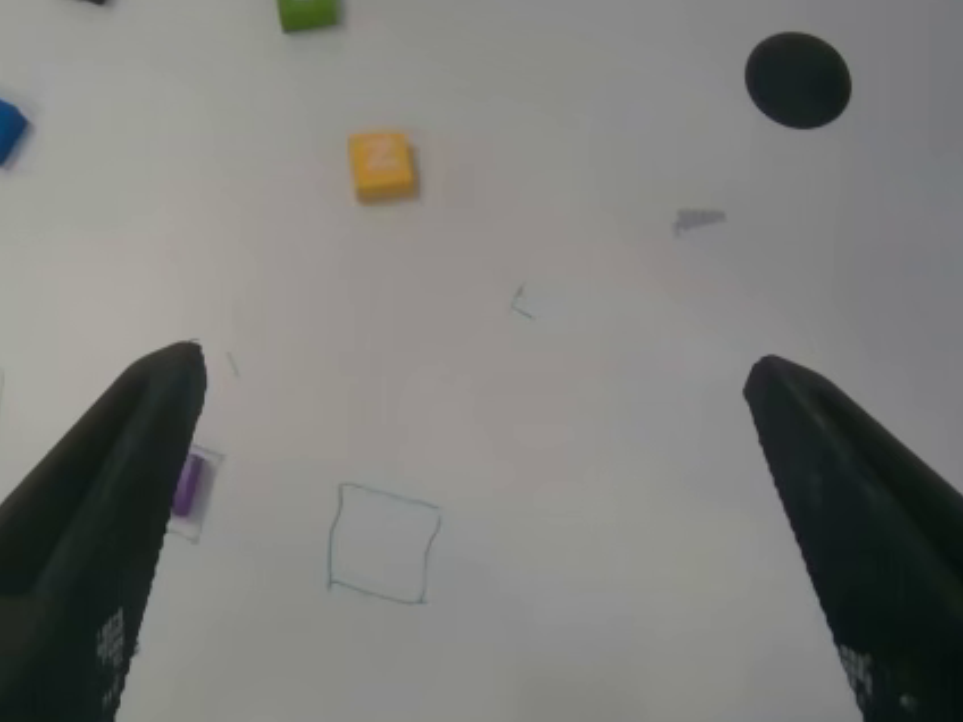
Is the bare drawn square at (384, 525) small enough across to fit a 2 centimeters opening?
No
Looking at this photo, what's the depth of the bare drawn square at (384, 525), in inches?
13.9 inches, roughly.
